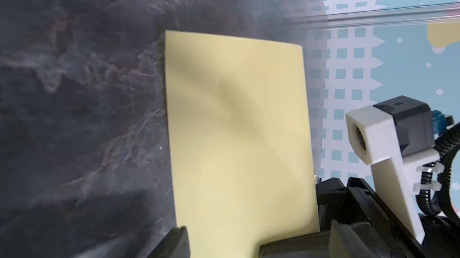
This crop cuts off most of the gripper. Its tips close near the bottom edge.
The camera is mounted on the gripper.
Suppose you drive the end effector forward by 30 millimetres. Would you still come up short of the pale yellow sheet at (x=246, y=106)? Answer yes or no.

yes

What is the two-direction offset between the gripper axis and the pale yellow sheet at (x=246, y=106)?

left 5 millimetres, up 33 millimetres

